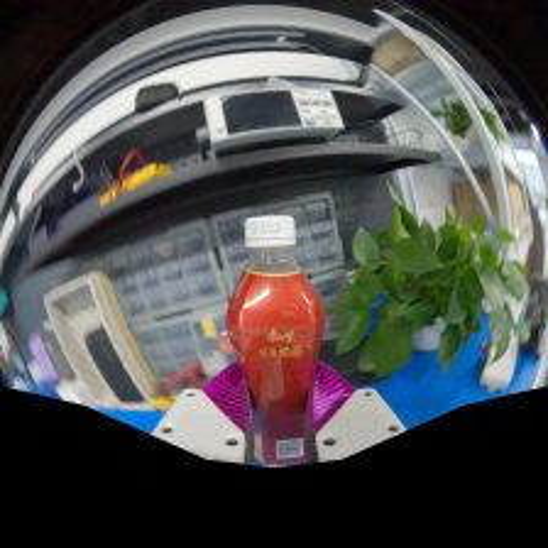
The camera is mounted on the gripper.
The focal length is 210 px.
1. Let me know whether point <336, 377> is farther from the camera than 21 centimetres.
No.
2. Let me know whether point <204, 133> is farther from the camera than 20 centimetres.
Yes.
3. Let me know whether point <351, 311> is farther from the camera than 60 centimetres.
No.
